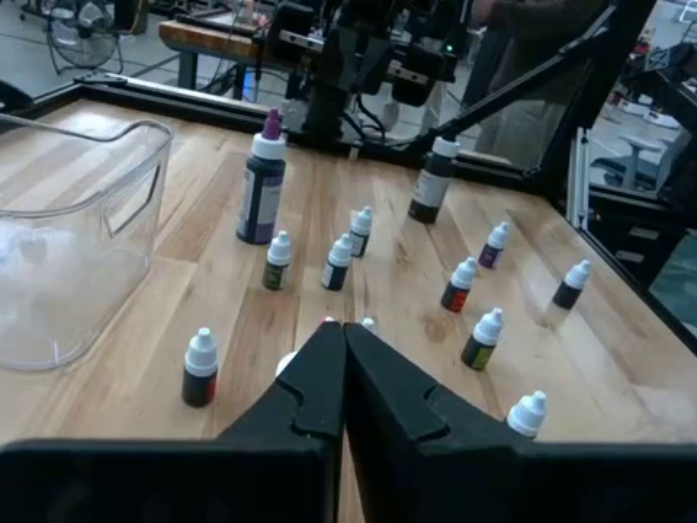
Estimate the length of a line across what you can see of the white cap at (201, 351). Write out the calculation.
Physical span ≈ 2.6 cm
Endpoints: (201, 329), (201, 376)
Apparent span = 376 − 329 = 47 px
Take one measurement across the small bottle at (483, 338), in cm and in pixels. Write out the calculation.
Physical span ≈ 4.8 cm
Endpoints: (469, 367), (498, 308)
Apparent span = √((498 − 469)² + (367 − 308)²) = 66 px
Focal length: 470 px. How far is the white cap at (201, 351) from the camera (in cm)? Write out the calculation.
Distance from the camera = focal length × physical span ÷ apparent span = 470 × 2.6 ÷ 47 = 26.0 cm
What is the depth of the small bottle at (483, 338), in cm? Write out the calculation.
Distance from the camera = focal length × physical span ÷ apparent span = 470 × 4.8 ÷ 66 = 34.2 cm
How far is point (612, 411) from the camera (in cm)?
32.8
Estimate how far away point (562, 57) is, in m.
0.636
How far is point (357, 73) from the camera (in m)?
0.485
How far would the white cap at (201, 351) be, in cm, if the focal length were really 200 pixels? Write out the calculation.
Distance from the camera = focal length × physical span ÷ apparent span = 200 × 2.6 ÷ 47 = 11.1 cm
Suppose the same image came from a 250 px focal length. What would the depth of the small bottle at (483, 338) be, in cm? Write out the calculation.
Distance from the camera = focal length × physical span ÷ apparent span = 250 × 4.8 ÷ 66 = 18.2 cm
